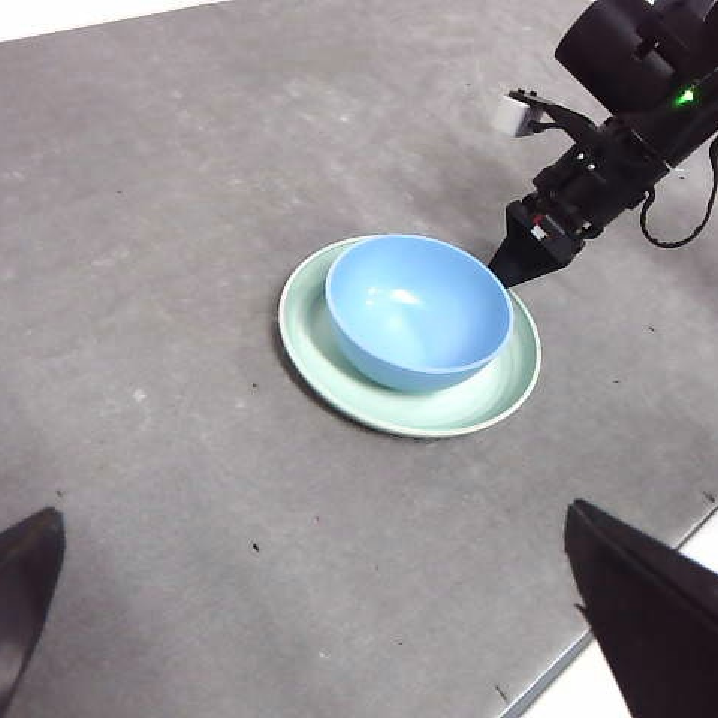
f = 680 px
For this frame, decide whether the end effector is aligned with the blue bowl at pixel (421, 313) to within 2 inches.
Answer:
no
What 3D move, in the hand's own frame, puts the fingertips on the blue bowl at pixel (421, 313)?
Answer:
right by 3.2 inches / down by 3.3 inches / forward by 16.2 inches
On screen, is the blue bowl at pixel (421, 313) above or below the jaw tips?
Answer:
above
